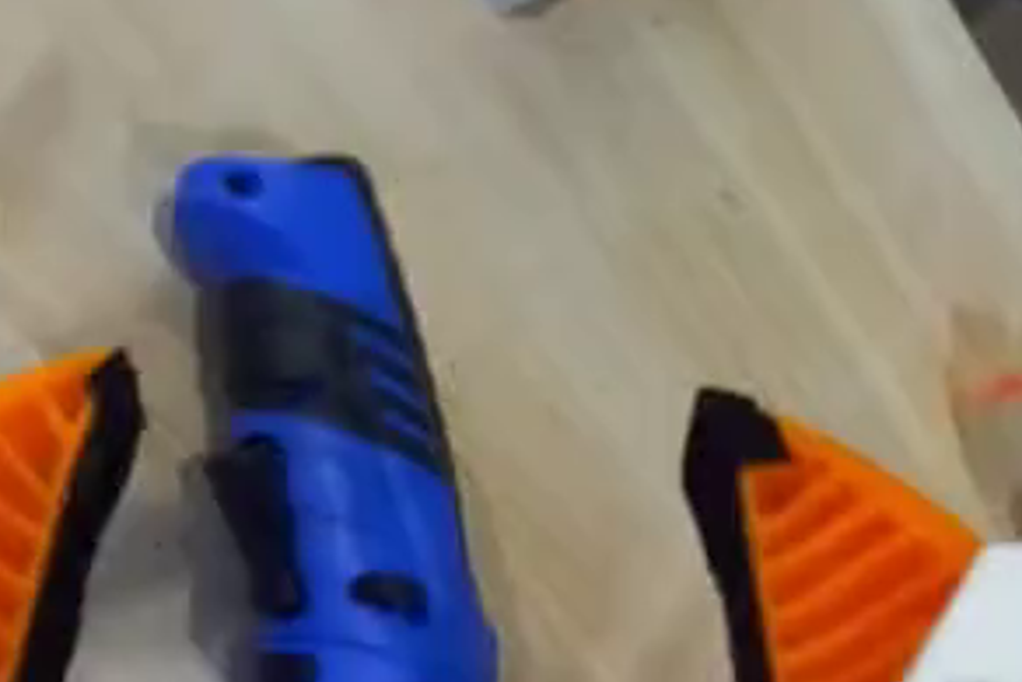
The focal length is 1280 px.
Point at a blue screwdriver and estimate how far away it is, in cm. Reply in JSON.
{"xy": [306, 309], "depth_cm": 24.5}
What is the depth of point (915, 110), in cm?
41.4
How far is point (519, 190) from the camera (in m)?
0.32
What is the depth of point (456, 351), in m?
0.30
